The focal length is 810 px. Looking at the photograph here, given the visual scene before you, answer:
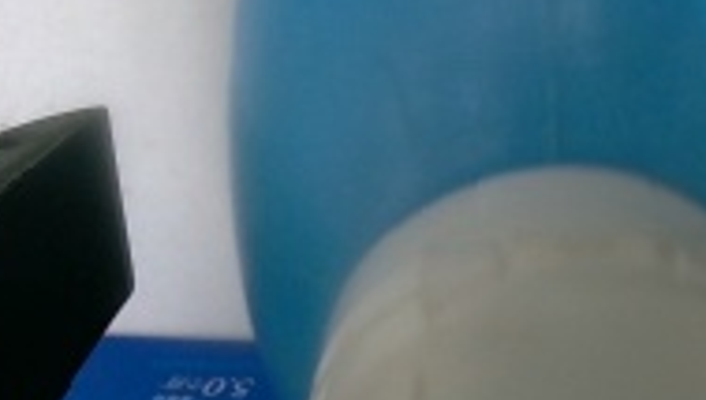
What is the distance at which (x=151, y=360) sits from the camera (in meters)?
0.317

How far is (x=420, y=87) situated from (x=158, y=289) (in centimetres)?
25.8

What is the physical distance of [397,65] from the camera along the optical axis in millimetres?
82

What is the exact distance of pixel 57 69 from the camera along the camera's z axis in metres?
0.288

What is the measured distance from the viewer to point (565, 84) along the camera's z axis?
0.077 m

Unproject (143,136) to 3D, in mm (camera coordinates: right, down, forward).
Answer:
(-73, -23, 294)

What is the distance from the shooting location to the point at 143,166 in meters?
0.300

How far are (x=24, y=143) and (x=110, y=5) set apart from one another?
20.2cm

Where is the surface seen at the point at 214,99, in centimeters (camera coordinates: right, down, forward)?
(-4.7, -3.5, 28.4)

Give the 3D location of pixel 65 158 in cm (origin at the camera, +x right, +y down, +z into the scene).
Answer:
(-3.0, -0.4, 8.7)

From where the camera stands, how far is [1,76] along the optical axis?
0.959 feet

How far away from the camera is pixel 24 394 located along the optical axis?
8.5 centimetres

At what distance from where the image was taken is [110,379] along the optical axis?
12.22 inches

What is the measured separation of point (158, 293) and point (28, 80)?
0.092 meters

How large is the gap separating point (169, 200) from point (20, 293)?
225 mm

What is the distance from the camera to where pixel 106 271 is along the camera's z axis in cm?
9.9
